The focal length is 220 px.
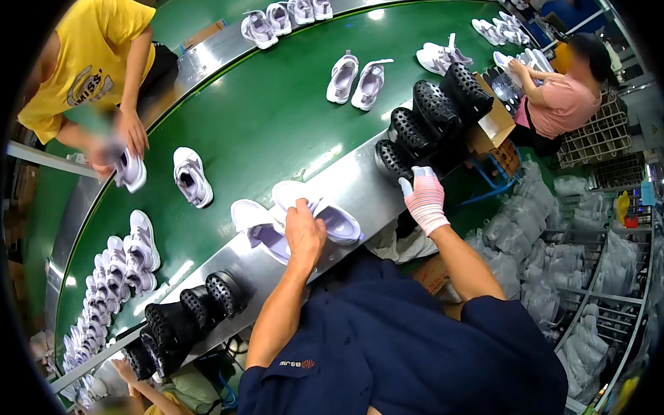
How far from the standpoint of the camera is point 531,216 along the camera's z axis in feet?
3.536

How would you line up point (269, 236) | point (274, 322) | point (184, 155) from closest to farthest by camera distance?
point (274, 322) < point (269, 236) < point (184, 155)

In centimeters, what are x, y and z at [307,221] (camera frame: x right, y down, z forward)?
(-5.0, 2.9, 45.2)

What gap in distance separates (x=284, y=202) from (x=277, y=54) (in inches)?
22.28

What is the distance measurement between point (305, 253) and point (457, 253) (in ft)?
0.978

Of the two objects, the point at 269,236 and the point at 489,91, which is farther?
the point at 489,91

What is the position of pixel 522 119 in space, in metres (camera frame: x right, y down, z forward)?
(0.902, -0.432, 0.708)

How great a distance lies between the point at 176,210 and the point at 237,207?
26.7 centimetres

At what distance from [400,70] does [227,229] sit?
0.843 meters

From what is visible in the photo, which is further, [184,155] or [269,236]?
[184,155]

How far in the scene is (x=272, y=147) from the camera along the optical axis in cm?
66.3

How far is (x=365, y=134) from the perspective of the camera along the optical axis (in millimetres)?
715

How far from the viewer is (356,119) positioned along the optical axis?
69.8cm

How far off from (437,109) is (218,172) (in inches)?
25.36

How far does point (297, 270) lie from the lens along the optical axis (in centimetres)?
40.2

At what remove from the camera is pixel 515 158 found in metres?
0.869

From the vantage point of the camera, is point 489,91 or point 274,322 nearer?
point 274,322

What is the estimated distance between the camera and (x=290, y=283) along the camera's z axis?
38.5cm

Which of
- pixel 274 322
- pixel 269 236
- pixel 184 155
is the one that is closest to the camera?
pixel 274 322

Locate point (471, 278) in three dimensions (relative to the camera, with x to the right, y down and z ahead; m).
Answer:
(0.257, 0.131, 0.338)

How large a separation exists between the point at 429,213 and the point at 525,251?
1378 millimetres

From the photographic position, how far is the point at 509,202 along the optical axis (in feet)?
4.265

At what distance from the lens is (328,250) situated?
637 mm
